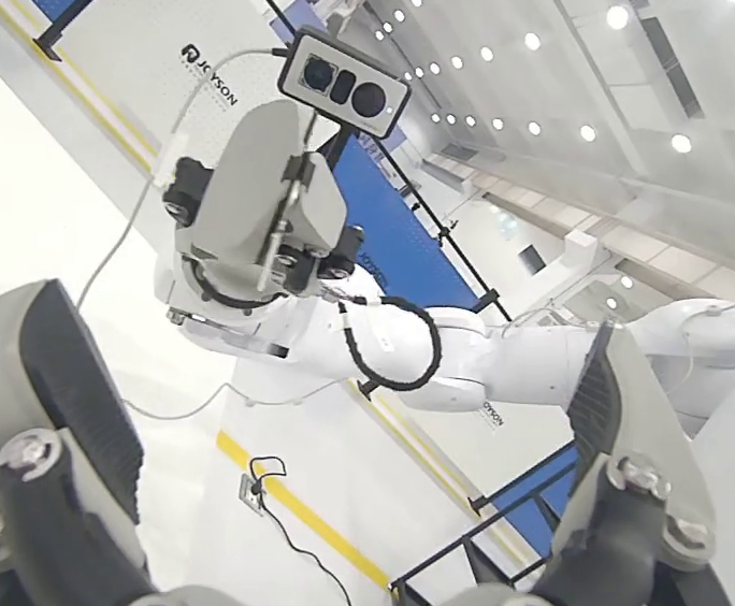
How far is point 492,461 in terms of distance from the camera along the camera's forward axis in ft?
13.962

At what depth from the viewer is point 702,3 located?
11.920 ft

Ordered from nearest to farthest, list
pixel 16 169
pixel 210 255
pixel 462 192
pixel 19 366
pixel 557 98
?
pixel 19 366 → pixel 210 255 → pixel 16 169 → pixel 557 98 → pixel 462 192

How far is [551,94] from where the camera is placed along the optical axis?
583.5 cm

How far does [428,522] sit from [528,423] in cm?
133.9

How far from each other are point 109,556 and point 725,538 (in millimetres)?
398

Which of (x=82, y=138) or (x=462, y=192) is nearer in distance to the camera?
(x=82, y=138)

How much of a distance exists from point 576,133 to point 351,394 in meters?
4.390

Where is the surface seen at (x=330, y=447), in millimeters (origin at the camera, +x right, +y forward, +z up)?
(-201, 2778, -783)

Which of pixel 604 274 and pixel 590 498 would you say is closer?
pixel 590 498

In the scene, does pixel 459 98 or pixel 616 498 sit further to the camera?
pixel 459 98

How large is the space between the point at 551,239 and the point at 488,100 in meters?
2.010

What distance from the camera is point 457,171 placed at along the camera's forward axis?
6618mm

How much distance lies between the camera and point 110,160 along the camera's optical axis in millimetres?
2679

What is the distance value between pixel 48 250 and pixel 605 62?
5537mm

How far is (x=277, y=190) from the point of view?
6.30 inches

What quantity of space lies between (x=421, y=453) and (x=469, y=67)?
4966 millimetres

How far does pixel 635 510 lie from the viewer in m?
0.080

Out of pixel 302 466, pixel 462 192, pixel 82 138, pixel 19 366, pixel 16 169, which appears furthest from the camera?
pixel 462 192

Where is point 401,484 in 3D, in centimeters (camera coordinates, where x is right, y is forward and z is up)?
(22.5, 341.5, -120.4)

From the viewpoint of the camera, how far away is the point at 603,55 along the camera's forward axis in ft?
15.811

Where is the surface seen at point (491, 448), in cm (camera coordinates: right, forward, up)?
(102.4, 425.4, -120.1)

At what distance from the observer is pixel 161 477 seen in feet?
1.468
